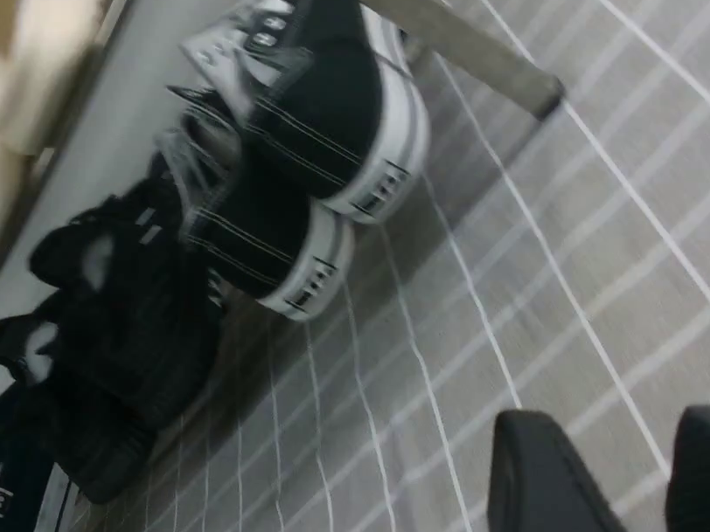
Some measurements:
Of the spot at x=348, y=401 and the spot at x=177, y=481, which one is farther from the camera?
Probably the spot at x=177, y=481.

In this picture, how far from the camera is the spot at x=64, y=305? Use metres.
Around 0.523 m.

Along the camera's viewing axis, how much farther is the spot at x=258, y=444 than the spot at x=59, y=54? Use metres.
It's 0.173 m deeper.

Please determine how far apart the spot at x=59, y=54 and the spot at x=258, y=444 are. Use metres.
approx 0.308 m

